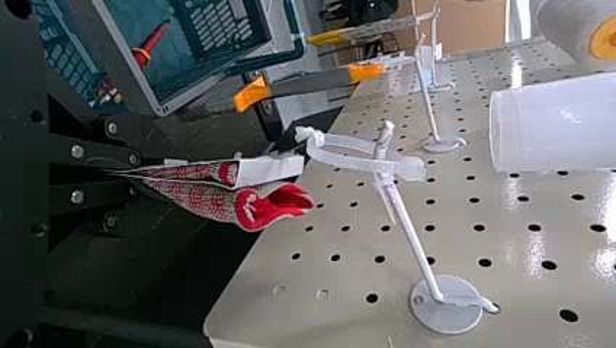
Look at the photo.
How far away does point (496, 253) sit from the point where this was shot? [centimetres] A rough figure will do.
Roughly 18 centimetres
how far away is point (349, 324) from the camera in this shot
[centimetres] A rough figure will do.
Roughly 17 centimetres
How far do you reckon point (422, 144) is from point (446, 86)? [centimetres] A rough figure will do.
Roughly 16 centimetres
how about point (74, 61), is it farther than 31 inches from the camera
Nope
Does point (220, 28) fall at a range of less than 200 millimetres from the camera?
Nope
